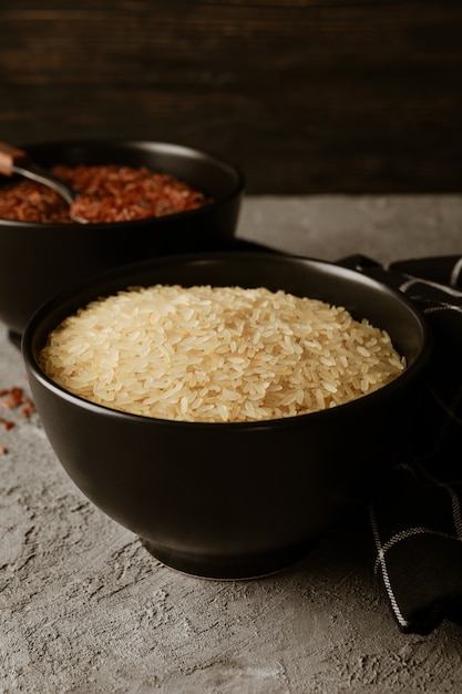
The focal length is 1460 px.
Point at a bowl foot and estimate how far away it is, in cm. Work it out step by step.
Pixel: (226, 562)
Edges: (144, 547), (301, 558)
Span in the image = sqrt((301 - 144)**2 + (558 - 547)**2) = 157 px
Physical span ~ 5.5 cm
Depth = focal length * physical span / span in the image = 1460 * 5.5 / 157 = 51.1 cm
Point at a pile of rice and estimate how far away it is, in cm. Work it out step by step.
Pixel: (216, 355)
Edges: (43, 348), (402, 358)
Span in the image = sqrt((402 - 43)**2 + (358 - 348)**2) = 359 px
Physical span ~ 12.5 cm
Depth = focal length * physical span / span in the image = 1460 * 12.5 / 359 = 50.8 cm
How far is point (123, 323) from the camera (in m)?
0.528
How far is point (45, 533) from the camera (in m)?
0.541
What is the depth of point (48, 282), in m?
0.626
